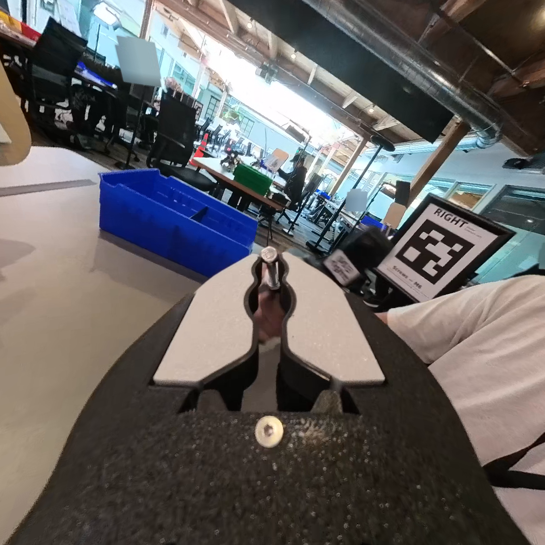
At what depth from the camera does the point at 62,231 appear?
14.95 inches

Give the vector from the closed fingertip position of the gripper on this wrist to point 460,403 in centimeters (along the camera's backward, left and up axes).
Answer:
(-19.8, -28.2, -20.5)

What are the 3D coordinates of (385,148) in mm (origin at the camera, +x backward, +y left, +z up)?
(-3974, -1966, 2158)

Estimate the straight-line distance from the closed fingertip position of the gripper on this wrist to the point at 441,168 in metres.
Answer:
6.04

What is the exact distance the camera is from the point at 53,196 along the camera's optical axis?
44.7 centimetres

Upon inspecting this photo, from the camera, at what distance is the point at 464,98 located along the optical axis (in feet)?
9.87

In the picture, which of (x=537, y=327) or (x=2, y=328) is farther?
(x=537, y=327)

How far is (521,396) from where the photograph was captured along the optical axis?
296mm

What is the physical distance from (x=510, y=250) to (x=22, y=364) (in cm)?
500.7

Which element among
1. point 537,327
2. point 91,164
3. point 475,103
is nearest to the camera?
point 537,327

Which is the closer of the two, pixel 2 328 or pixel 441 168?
pixel 2 328

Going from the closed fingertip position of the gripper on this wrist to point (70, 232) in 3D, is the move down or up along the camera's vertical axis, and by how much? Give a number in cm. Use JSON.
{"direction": "up", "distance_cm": 5.8}

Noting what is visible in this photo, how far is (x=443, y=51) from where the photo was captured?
2.94 m

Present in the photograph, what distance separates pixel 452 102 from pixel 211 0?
18.151 ft

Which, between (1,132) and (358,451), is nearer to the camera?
(358,451)

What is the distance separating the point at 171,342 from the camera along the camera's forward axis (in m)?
0.07

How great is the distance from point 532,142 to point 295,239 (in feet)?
12.10

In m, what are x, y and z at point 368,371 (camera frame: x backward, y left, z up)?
(-0.065, -0.027, -0.028)

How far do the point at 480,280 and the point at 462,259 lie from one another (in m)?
3.99

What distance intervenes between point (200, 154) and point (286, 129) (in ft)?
4.44

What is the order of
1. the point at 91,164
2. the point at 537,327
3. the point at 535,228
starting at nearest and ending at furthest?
the point at 537,327 < the point at 91,164 < the point at 535,228

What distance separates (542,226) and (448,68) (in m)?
2.52

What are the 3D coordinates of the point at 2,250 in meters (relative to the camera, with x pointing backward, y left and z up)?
(-0.297, 0.351, 0.029)

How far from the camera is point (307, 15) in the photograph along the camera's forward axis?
305.5cm

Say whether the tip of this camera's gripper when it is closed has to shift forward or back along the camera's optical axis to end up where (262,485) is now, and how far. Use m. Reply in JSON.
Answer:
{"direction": "back", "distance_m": 0.101}

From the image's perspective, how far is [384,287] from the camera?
0.95m

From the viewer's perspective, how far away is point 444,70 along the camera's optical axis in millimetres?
2916
